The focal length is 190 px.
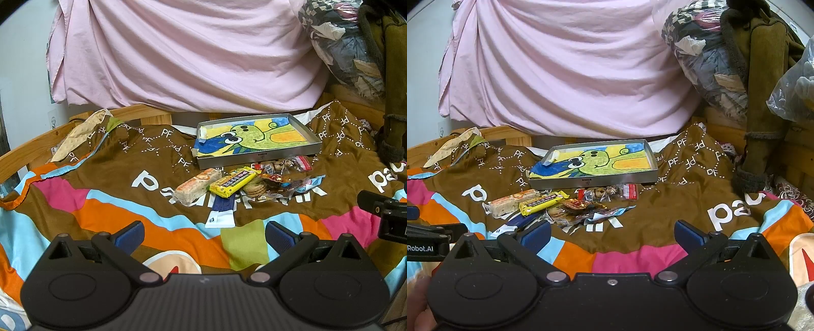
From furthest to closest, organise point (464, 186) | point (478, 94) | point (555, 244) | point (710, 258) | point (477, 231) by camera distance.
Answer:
1. point (478, 94)
2. point (464, 186)
3. point (477, 231)
4. point (555, 244)
5. point (710, 258)

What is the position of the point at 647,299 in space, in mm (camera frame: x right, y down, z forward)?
(10, 36, 46)

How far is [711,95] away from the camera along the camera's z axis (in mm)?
526

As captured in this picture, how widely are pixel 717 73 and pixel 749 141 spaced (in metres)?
0.246

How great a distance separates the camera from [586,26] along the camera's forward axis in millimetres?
602

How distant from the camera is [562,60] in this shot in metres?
0.625

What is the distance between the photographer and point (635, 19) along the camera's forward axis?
61.0 centimetres

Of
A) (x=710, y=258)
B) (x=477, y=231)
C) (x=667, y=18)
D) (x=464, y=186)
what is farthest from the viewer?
(x=667, y=18)

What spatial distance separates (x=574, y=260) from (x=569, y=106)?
0.561 metres

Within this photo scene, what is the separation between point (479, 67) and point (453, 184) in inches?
22.92

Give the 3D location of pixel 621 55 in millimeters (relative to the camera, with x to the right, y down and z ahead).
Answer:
(33, -492, 670)

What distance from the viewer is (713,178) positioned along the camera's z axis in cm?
42.5

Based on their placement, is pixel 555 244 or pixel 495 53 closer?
pixel 555 244

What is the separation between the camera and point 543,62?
0.627m

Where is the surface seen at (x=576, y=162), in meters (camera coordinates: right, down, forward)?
(-0.124, -0.045, 0.640)

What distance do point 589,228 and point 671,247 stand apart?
14.7 centimetres

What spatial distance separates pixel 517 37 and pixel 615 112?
553 mm

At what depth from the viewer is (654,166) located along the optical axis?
0.542 metres

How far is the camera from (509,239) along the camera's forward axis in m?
0.078

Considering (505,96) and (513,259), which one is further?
(505,96)

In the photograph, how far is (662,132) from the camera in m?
0.708

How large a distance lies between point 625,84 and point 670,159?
35.3 centimetres

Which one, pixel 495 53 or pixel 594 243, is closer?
pixel 594 243
